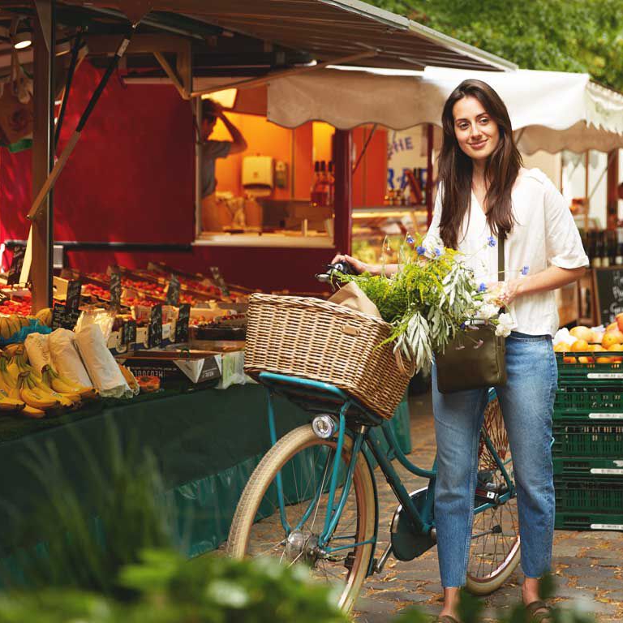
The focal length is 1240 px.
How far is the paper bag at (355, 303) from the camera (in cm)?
430.9
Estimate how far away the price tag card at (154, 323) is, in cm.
718.8
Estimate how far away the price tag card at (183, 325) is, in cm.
750.8
